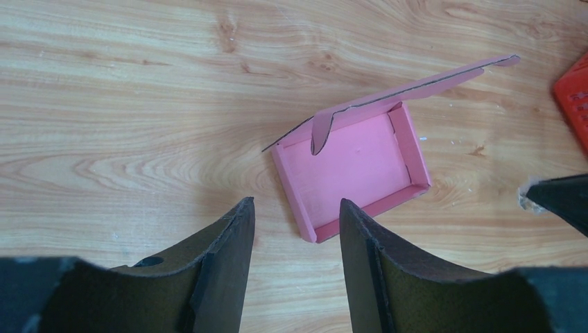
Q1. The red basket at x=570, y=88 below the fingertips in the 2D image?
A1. Nope.

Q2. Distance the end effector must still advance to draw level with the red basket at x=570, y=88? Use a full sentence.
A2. Along the tool axis, the red basket sits beyond the tool tip by 8.2 inches.

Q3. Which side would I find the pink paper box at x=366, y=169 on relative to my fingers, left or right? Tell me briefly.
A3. The pink paper box lies to the gripper's right.

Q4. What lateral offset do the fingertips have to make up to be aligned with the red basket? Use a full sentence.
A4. I need to move sideways to line up with the red basket, and the move is 12.4 inches right.

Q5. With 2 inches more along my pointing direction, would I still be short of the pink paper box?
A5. Yep

